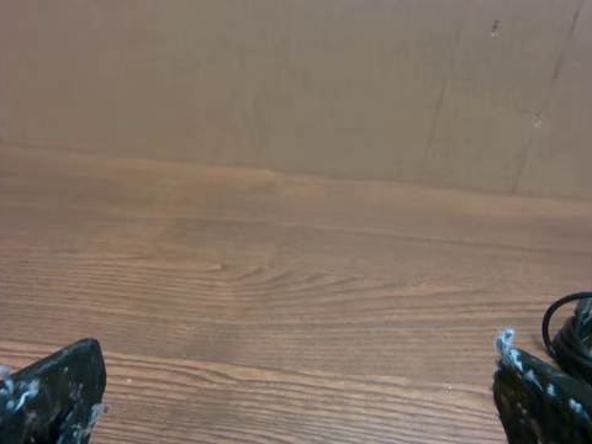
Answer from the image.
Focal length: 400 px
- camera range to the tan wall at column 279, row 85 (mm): 570
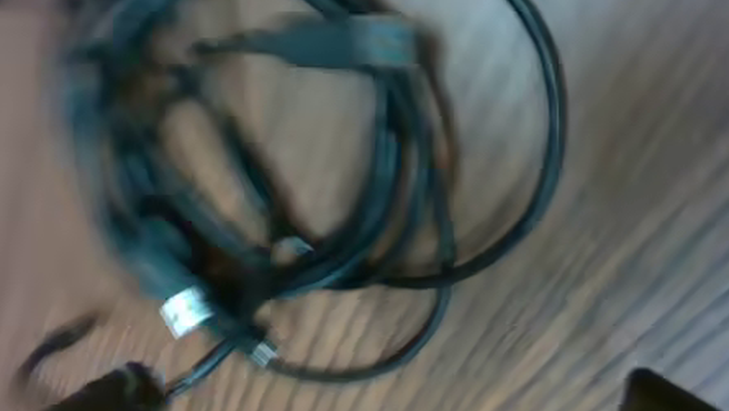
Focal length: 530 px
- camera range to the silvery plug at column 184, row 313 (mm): 200
